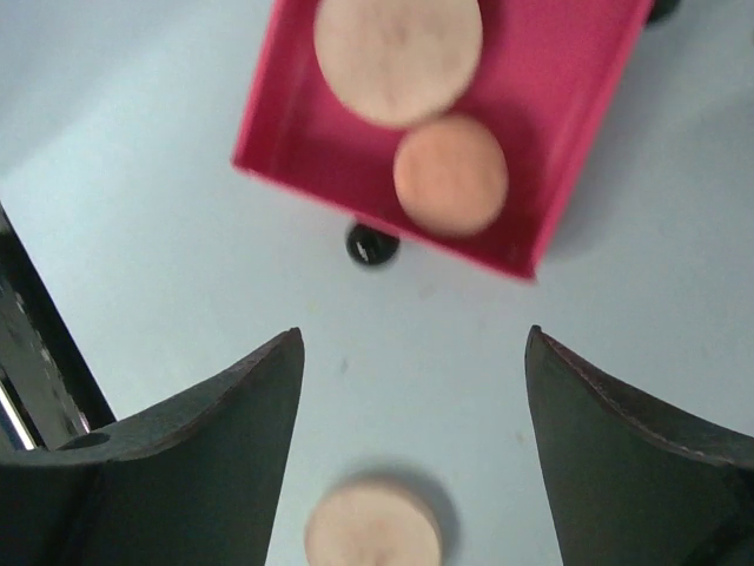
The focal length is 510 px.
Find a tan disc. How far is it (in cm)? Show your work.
Pixel: (397, 46)
Edges: (319, 63), (477, 63)
Size in pixels = 477 - 319 = 158 px
Real size ≈ 8.1 cm
Depth = focal length · real size / size in pixels = 510 · 8.1 / 158 = 26.1 cm
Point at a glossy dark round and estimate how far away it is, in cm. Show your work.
Pixel: (374, 247)
Edges: (347, 239), (392, 256)
Size in pixels = √((392 - 347)² + (256 - 239)²) = 48 px
Real size ≈ 2.6 cm
Depth = focal length · real size / size in pixels = 510 · 2.6 / 48 = 27.6 cm
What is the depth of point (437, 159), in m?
0.25
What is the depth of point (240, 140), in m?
0.27
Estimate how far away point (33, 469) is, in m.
0.04
